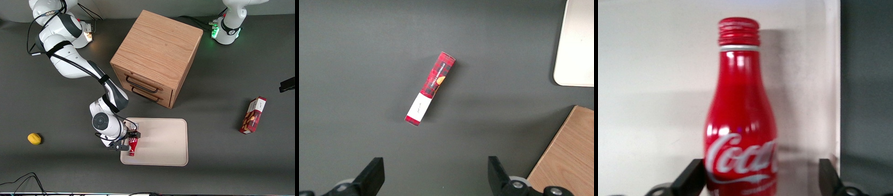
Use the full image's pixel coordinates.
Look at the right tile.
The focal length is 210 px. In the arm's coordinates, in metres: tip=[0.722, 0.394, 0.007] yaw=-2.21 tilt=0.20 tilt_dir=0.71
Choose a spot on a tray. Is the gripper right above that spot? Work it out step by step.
Tray: pixel (652, 44)
Spot straight below the gripper: (759, 163)
Error right in the picture ≈ -0.116 m
Error up in the picture ≈ 0.098 m
Picture right, in the arm's axes = (cos(yaw), sin(yaw)) = (cos(-2.21), sin(-2.21)) = (-0.597, -0.803)
Picture up, in the arm's axes = (-sin(yaw), cos(yaw)) = (0.803, -0.597)
Move = error right × picture right + error up × picture up = -0.116 × (-0.597, -0.803) + 0.098 × (0.803, -0.597) = (0.148, 0.035) m
Target = tip + move = (0.722, 0.394) + (0.148, 0.035) = (0.870, 0.429) m
Distance to move = √(0.148² + 0.035²) = 0.152 m
Lined up (within 0.02 m)? 0.152 ≥ 0.02, so no
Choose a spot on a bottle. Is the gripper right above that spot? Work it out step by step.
Bottle: pixel (740, 141)
Spot straight below the gripper: (759, 163)
Error right in the picture ≈ -0.005 m
Error up in the picture ≈ 0.024 m
Picture right, in the arm's axes = (cos(yaw), sin(yaw)) = (cos(-2.21), sin(-2.21)) = (-0.597, -0.803)
Picture up, in the arm's axes = (-sin(yaw), cos(yaw)) = (0.803, -0.597)
Move = error right × picture right + error up × picture up = -0.005 × (-0.597, -0.803) + 0.024 × (0.803, -0.597) = (0.022, -0.010) m
Target = tip + move = (0.722, 0.394) + (0.022, -0.010) = (0.744, 0.384) m
Distance to move = √(0.022² + (-0.010)²) = 0.024 m
Lined up (within 0.02 m)? 0.024 ≥ 0.02, so no
